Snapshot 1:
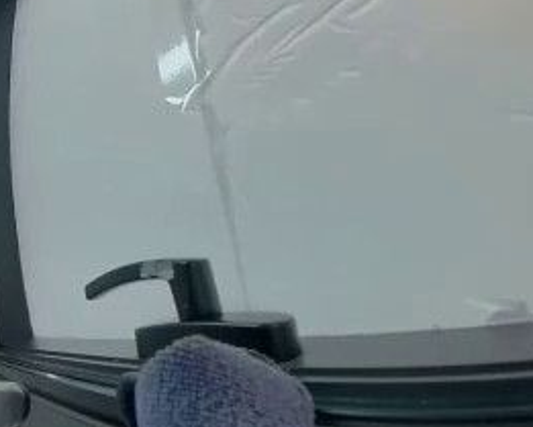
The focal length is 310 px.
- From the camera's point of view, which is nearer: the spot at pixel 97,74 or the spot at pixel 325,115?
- The spot at pixel 325,115
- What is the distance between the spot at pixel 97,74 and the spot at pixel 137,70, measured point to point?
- Approx. 0.073 meters
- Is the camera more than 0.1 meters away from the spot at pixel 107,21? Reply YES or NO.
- YES
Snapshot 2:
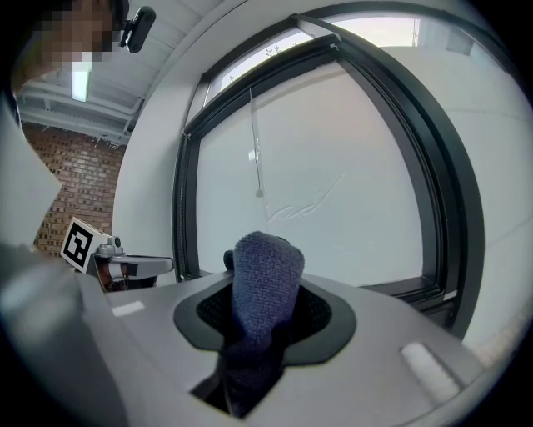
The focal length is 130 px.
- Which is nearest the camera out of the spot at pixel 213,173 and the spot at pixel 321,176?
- The spot at pixel 321,176
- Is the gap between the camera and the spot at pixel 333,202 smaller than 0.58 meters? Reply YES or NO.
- YES
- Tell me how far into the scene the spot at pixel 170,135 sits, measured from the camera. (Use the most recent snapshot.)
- Approx. 0.572 meters
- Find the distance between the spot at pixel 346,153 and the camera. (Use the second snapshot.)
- Approx. 0.268 meters
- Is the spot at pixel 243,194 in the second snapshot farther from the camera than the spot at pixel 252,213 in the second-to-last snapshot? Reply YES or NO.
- YES
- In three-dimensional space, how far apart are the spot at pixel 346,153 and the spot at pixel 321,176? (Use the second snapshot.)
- Approx. 0.088 meters
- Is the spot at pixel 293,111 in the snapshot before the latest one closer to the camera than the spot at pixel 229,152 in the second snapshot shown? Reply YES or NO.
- YES
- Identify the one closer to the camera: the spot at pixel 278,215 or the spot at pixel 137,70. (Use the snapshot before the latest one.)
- The spot at pixel 278,215
